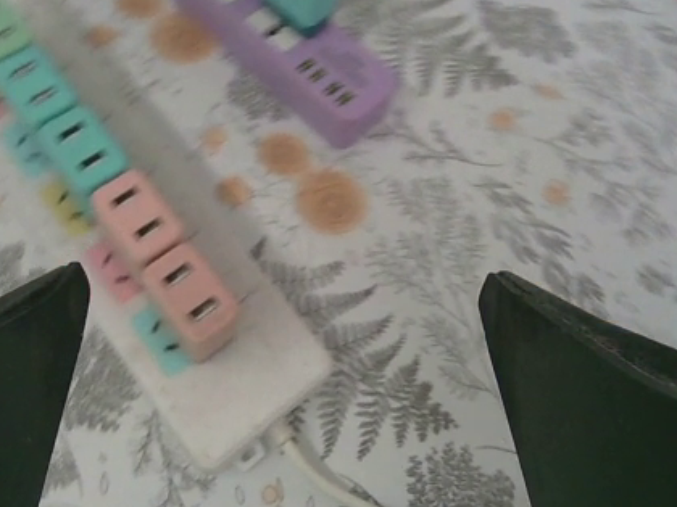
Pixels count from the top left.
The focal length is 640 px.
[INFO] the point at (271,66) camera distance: 37.1 centimetres
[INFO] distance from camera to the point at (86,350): 31.5 centimetres
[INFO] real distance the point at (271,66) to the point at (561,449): 30.8 centimetres
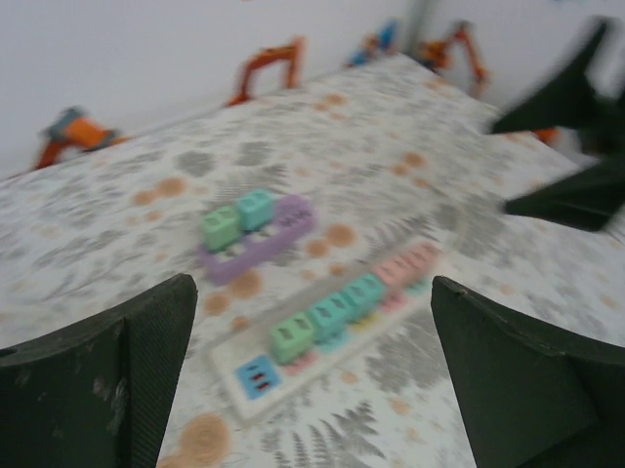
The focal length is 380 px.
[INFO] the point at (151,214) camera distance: 51.7 centimetres
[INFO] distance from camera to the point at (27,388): 6.2 centimetres
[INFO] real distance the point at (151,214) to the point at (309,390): 31.1 centimetres
